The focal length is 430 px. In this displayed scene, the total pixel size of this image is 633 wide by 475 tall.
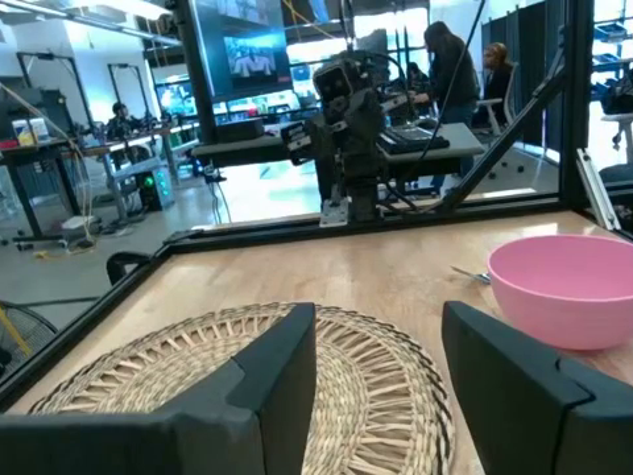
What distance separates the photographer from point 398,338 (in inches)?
16.64

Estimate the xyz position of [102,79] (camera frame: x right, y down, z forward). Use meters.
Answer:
(-2.490, -1.835, 5.086)

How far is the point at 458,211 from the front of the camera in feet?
2.441

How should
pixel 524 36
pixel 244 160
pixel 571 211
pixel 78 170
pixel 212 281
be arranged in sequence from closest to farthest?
1. pixel 212 281
2. pixel 571 211
3. pixel 244 160
4. pixel 524 36
5. pixel 78 170

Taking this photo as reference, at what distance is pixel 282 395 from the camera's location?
7.0 centimetres

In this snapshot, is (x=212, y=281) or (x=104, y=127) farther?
(x=104, y=127)

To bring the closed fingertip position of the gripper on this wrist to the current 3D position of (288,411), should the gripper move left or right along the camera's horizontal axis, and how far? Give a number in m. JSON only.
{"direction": "left", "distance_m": 0.020}

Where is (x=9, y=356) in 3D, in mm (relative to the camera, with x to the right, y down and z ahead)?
(-1062, 414, 1518)

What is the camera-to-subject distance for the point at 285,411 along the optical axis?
72 mm

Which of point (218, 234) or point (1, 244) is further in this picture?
point (1, 244)

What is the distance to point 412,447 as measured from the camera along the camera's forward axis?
292mm

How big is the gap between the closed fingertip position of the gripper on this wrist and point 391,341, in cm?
33.1

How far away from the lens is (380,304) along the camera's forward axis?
506 millimetres

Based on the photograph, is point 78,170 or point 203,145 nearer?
point 203,145

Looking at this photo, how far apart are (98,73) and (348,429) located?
572.5 cm

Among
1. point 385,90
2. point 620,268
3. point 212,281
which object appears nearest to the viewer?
point 620,268

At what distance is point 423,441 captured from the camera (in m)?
0.297

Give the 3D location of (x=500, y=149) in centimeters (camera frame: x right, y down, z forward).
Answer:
(31.0, -14.7, 70.4)

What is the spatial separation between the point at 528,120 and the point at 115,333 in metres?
0.697

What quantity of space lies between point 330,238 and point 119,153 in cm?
476.2

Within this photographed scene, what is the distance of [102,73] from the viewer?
5091 millimetres

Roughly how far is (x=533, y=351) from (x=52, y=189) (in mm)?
5190

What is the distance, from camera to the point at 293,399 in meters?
0.078

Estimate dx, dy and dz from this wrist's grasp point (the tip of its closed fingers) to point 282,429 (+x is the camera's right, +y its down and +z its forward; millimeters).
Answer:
(-21, 12, -38)

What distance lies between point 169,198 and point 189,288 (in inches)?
191.69

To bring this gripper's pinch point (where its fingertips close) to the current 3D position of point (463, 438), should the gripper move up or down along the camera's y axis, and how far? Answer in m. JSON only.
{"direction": "down", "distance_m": 0.124}

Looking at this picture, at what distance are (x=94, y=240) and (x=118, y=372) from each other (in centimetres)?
415.3
